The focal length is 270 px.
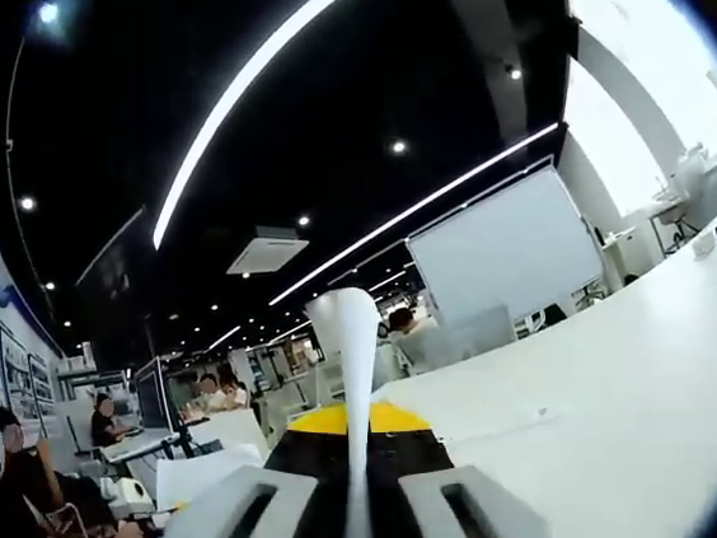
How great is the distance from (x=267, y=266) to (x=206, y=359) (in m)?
3.072

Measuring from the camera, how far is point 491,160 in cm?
359.8

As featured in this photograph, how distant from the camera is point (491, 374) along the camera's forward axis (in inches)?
25.32

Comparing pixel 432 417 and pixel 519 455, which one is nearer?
pixel 519 455

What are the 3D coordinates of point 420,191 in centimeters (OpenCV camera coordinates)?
(103.7, -131.9, 432.1)

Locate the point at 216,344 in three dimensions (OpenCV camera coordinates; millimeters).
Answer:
(-3105, 1605, 5107)

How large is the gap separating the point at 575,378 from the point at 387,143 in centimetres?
319.7

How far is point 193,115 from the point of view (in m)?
1.681

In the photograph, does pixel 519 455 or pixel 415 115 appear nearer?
pixel 519 455

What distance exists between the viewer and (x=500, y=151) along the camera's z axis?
3.599 m

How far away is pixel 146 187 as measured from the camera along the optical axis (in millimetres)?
1978

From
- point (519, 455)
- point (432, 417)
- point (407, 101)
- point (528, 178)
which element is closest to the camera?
point (519, 455)

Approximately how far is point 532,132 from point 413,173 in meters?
2.234

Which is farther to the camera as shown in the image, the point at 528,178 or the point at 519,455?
the point at 528,178

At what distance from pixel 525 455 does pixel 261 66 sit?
191.4cm

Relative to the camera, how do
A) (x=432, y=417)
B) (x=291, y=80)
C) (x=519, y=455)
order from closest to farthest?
1. (x=519, y=455)
2. (x=432, y=417)
3. (x=291, y=80)

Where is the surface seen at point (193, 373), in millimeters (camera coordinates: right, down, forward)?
(-3611, 2230, 4727)

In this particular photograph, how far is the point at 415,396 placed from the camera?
78.3cm

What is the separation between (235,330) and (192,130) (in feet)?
14.233

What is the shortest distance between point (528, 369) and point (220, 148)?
2799 millimetres

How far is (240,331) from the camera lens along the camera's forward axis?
16.878ft

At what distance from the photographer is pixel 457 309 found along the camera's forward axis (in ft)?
4.012

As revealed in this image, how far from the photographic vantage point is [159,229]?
202.4cm
